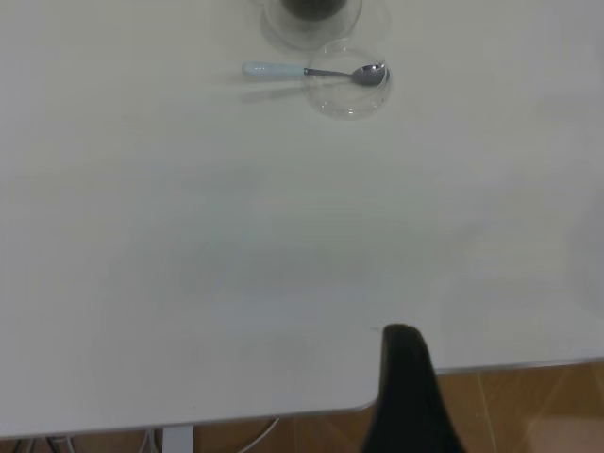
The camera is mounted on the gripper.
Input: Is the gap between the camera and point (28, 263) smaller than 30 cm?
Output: No.
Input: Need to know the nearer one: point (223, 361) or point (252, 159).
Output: Point (223, 361).
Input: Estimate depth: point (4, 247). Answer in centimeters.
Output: 51 cm.
